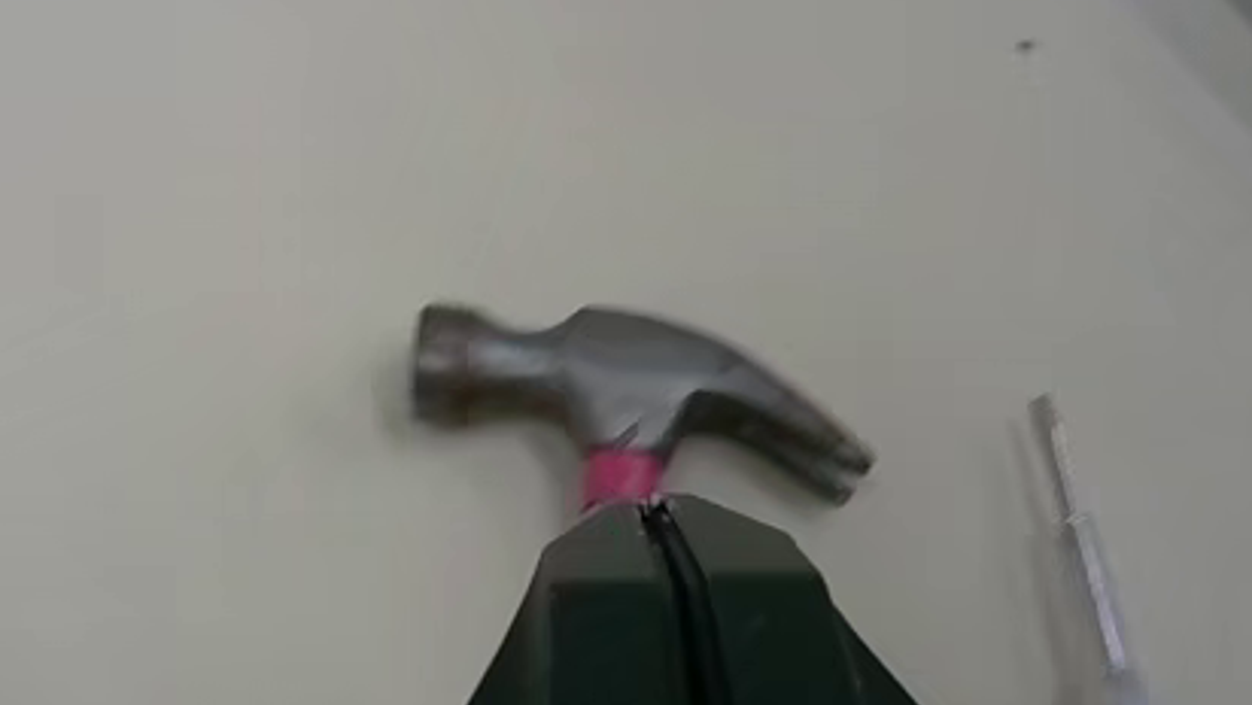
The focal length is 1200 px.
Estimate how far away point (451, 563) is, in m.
0.184
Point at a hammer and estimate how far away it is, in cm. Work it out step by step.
Pixel: (621, 378)
Edges: (413, 405), (820, 413)
Span in pixels = √((820 - 413)² + (413 - 405)²) = 407 px
True span ≈ 6.4 cm
Depth = focal length · true span / span in pixels = 1200 · 6.4 / 407 = 18.9 cm
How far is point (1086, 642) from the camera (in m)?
0.176
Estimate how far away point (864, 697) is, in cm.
6.8
